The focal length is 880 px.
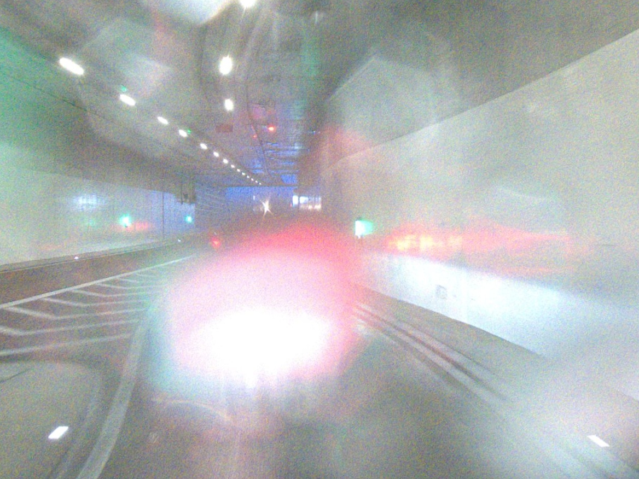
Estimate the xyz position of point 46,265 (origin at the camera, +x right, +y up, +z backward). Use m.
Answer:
(-9.20, -0.83, -29.98)

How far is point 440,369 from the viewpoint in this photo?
943cm

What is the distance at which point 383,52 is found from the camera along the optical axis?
18.3m

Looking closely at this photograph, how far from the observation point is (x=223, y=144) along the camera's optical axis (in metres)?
43.3

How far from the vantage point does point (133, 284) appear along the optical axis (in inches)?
865

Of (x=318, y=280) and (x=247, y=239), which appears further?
(x=318, y=280)

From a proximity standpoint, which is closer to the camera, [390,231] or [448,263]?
[448,263]

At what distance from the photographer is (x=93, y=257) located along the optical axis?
36617 millimetres

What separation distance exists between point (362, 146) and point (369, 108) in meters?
1.10

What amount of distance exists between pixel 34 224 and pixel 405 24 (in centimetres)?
1872

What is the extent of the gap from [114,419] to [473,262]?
6.98 m

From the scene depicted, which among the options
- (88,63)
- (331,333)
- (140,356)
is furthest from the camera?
(88,63)

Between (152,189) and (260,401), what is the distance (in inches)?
1815

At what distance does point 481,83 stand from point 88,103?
719 inches

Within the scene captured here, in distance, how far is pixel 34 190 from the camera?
102 feet

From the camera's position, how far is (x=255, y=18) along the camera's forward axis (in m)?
16.3

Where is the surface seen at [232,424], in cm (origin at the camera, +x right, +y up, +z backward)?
(-68, -139, -703)

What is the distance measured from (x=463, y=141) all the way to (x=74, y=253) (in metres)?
25.6

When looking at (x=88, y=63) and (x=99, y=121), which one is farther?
(x=99, y=121)

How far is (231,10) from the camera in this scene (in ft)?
50.6

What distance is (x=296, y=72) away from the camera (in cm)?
2208

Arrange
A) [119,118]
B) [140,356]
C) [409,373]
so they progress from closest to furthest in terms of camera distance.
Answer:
[409,373] → [140,356] → [119,118]

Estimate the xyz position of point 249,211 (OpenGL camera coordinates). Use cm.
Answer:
(-175, 67, -2209)
